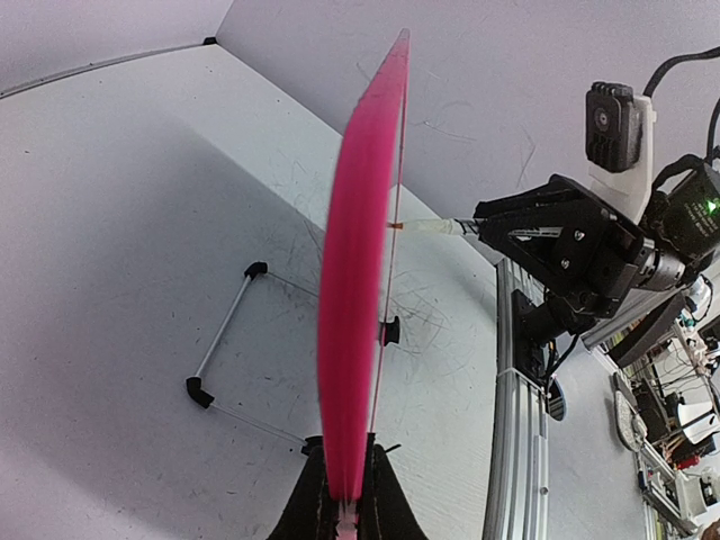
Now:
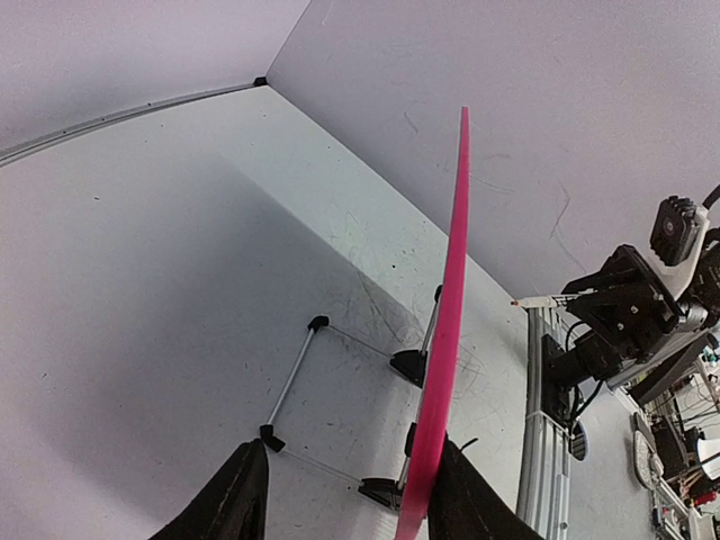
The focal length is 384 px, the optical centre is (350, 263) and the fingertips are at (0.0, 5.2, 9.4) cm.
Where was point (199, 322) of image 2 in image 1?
[125, 270]
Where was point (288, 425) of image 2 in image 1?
[219, 379]
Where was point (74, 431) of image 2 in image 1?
out of view
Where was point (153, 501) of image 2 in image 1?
[67, 462]
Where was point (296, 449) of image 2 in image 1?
[228, 405]
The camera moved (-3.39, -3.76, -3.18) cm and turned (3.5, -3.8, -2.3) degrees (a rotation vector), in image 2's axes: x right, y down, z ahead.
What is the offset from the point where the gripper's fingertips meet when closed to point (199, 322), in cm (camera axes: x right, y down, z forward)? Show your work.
Match in image 1: (125, 270)
Lens distortion: too large to triangulate
Depth ≈ 32.4 cm
Right of the camera ≈ -13.6 cm
Down from the camera ≈ 5.3 cm
From the fingertips = (right, down, depth) − fingertips = (-13.6, 5.3, 32.4) − (0.0, 5.2, 9.4) = (-13.6, 0.1, 23.0) cm
Between the fingers? no
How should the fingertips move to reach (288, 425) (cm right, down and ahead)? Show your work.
Match in image 1: (219, 379)
Lens distortion: too large to triangulate
Depth ≈ 31.2 cm
Right of the camera ≈ -5.4 cm
Down from the camera ≈ 14.2 cm
From the fingertips = (right, down, depth) − fingertips = (-5.4, 14.2, 31.2) − (0.0, 5.2, 9.4) = (-5.4, 9.0, 21.8) cm
Between the fingers? no
